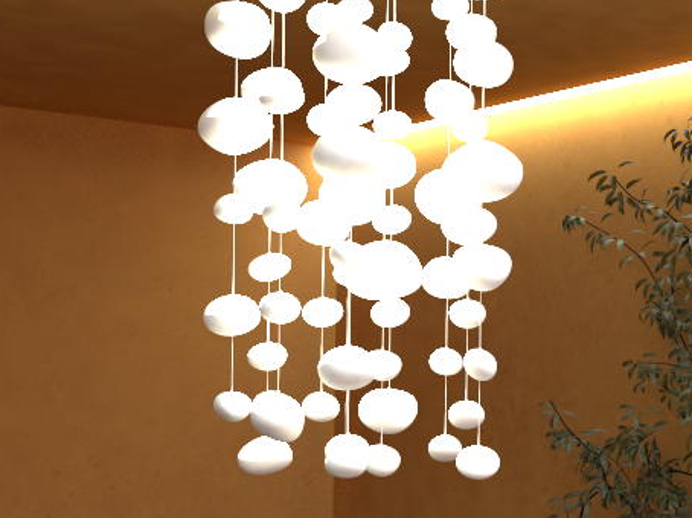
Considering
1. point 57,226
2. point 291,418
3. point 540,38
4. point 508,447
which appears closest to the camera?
point 291,418

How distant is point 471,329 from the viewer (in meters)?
7.09

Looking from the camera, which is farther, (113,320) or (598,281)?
(113,320)

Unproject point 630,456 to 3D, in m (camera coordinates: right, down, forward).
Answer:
(1.13, 0.78, 5.27)

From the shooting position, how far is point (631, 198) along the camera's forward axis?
568 centimetres

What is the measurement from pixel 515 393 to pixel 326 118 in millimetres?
4137

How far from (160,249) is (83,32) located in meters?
2.28

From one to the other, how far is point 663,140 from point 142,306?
3147mm

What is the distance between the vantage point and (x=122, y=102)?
7.11m

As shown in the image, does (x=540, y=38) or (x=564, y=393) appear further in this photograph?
(x=564, y=393)

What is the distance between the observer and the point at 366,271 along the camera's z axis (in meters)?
2.64

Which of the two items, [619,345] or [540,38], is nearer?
[540,38]

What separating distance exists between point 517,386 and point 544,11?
2.36 meters

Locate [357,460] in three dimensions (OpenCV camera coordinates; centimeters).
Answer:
(2, 37, 247)

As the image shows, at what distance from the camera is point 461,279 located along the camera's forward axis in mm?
2601

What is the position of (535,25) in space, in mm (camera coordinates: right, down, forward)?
(722, -890, 5163)

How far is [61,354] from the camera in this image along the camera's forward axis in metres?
7.40

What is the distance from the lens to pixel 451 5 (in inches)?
119

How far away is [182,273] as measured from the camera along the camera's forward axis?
7.78 m

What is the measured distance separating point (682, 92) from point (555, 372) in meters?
1.50

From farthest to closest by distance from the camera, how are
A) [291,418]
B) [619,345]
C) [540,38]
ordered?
[619,345]
[540,38]
[291,418]

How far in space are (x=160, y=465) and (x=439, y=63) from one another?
3021 mm

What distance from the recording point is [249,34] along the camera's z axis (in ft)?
9.02
